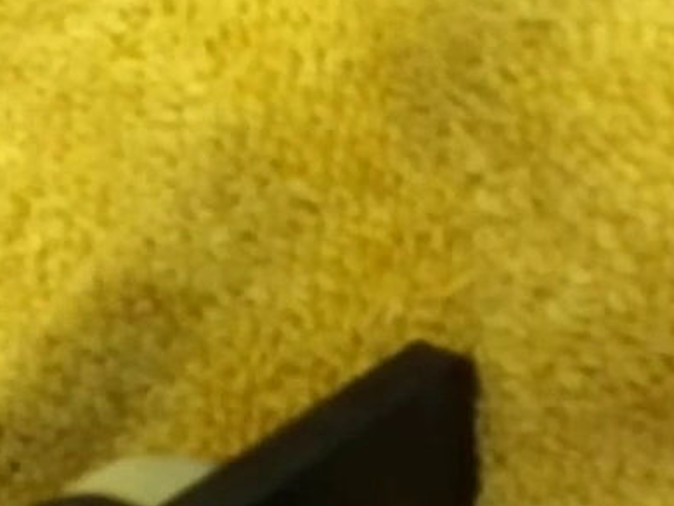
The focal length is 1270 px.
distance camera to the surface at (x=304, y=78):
14.6 cm
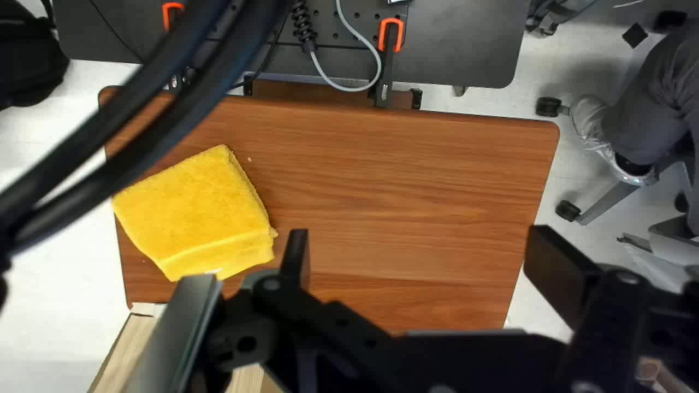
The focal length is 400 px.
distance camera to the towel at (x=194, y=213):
52.1 cm
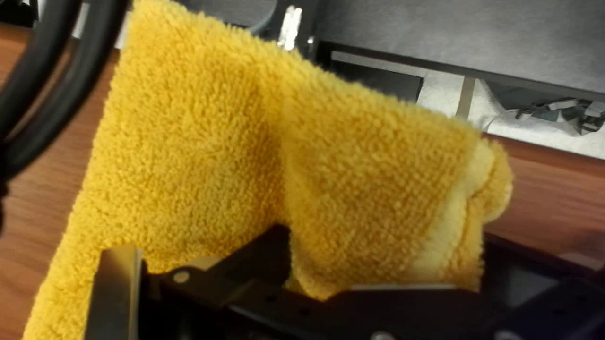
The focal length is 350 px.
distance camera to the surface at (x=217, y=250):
12.5 cm
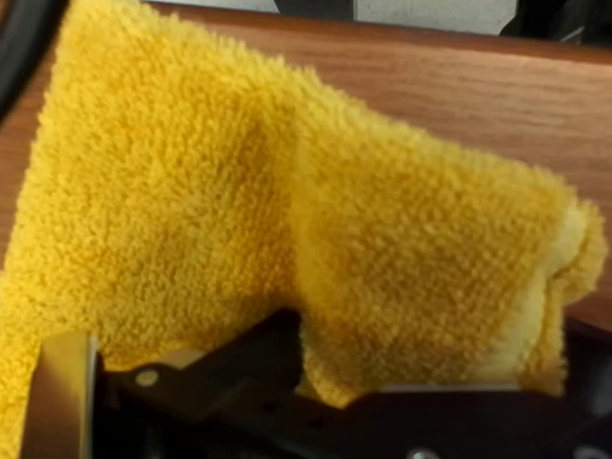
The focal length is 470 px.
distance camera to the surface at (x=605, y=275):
12.6 cm
